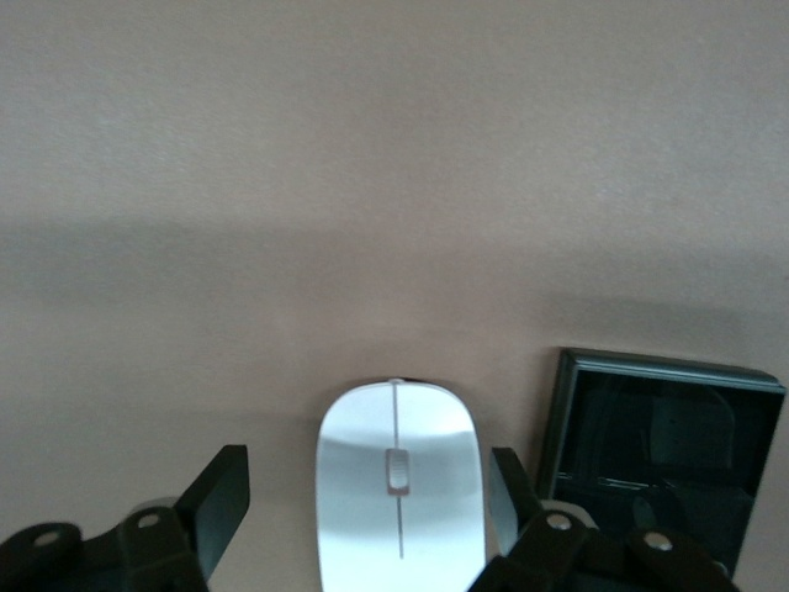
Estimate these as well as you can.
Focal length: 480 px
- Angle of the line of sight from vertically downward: 9 deg
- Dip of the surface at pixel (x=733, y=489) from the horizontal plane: 2 deg
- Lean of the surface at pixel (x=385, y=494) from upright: 79 deg
